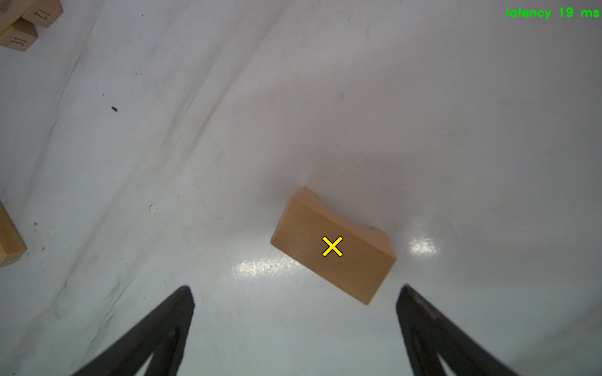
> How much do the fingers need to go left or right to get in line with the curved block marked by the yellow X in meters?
right 0.021
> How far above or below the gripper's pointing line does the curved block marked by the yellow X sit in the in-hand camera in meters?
up 0.010
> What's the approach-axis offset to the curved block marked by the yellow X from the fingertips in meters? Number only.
0.019
